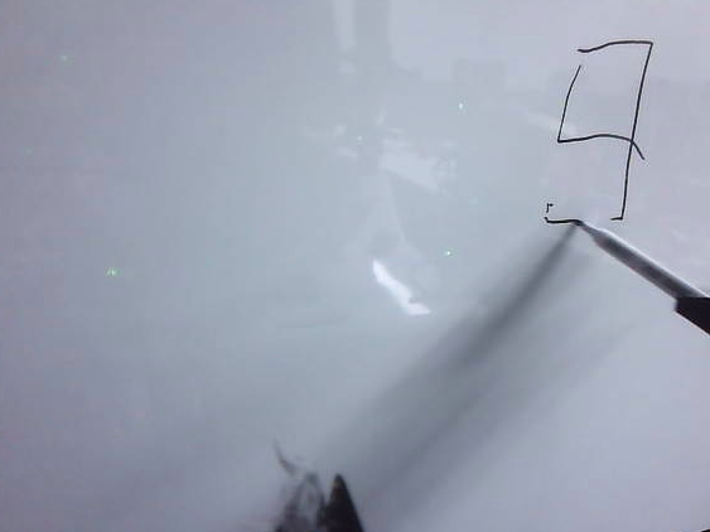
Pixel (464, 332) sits 18.2 inches from the camera.
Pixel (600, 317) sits 19.8 inches from the camera.
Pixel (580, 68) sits 16.1 inches from the camera.
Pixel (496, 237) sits 17.2 inches from the camera.
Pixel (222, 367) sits 15.8 inches from the camera.
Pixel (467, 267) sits 17.2 inches from the camera.
